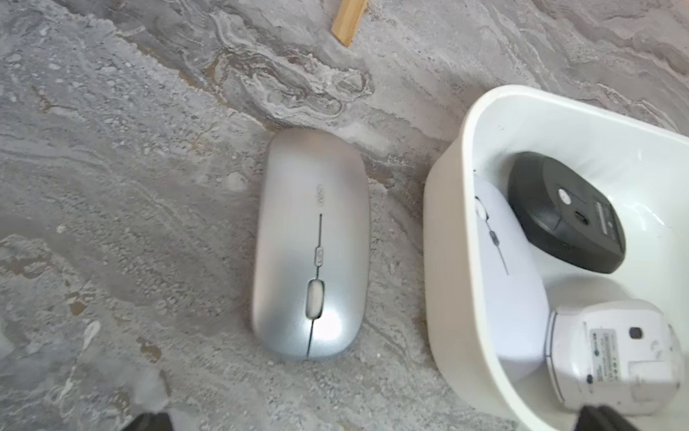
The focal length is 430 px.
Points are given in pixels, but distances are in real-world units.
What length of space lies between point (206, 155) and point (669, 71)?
44.2 centimetres

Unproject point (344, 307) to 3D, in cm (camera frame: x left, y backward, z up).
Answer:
(-0.1, -20.2, -3.9)

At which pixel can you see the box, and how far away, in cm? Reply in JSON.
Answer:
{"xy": [469, 358], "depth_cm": 18.3}

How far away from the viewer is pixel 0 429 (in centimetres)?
17.0

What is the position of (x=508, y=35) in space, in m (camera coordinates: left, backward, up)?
(-0.133, -0.326, 0.135)

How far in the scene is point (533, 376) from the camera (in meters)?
0.227

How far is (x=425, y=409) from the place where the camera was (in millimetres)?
223

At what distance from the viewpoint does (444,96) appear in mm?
286

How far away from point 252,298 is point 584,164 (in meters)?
0.232

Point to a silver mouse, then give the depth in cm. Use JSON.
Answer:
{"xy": [310, 247], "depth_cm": 20.1}

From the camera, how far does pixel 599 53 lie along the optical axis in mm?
362

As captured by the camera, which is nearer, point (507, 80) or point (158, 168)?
point (158, 168)

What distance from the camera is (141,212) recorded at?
0.672 feet

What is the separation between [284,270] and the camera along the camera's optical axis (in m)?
0.197

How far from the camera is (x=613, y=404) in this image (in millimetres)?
222

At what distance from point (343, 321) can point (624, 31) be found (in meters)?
0.391

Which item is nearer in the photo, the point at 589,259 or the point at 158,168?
the point at 158,168

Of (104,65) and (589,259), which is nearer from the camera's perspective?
(104,65)

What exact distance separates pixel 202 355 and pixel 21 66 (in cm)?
15.1
